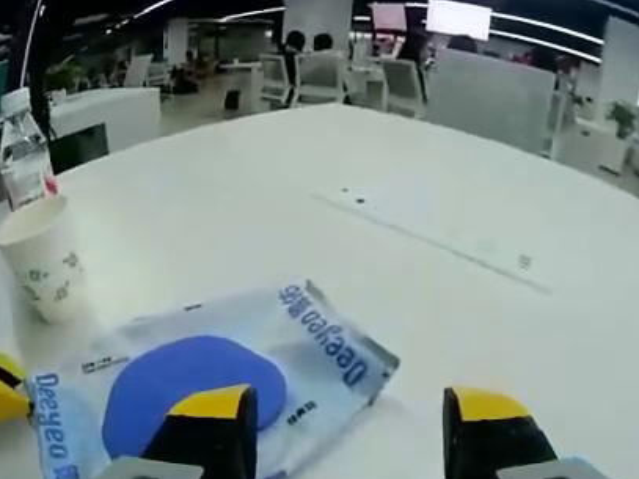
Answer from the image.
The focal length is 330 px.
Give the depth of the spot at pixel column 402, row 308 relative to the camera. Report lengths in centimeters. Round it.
Around 24cm.
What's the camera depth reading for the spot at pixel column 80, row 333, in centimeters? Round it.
Approximately 20cm.
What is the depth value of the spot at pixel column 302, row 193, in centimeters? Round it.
Depth: 41cm.
